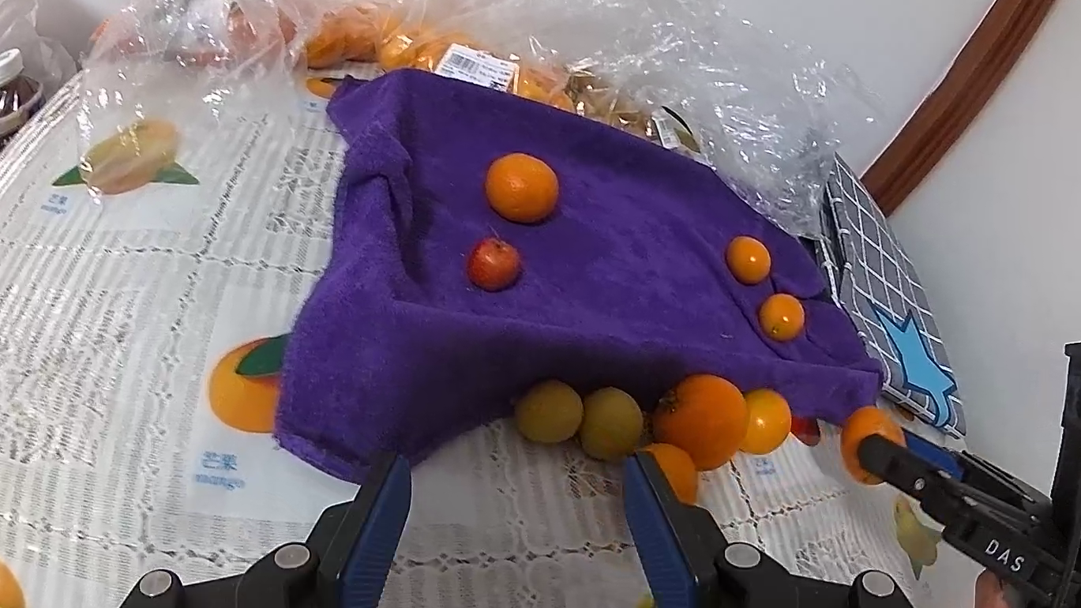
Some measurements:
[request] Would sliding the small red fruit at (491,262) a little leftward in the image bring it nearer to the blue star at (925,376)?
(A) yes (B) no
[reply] (B)
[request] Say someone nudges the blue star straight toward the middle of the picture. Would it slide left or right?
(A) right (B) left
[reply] (B)
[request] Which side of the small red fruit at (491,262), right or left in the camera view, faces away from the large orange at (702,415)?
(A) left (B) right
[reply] (A)
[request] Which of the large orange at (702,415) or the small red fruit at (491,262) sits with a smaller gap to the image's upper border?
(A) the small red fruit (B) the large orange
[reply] (A)
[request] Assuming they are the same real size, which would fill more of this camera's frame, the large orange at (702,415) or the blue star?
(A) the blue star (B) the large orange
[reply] (B)
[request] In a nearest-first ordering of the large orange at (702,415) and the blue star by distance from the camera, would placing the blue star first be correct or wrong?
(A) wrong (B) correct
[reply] (A)
